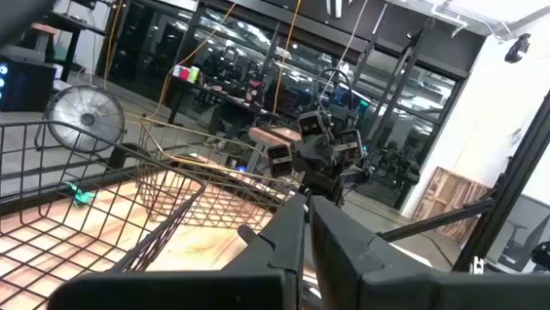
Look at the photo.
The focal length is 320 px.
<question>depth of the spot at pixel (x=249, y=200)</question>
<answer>Approximately 0.78 m</answer>
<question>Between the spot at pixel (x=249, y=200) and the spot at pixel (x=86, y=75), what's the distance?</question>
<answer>Approximately 5.14 m</answer>
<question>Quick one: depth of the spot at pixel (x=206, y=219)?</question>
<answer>Approximately 0.60 m</answer>
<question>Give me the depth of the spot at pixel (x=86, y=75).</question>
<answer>Approximately 4.86 m</answer>
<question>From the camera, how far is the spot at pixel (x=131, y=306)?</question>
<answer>Approximately 0.04 m</answer>
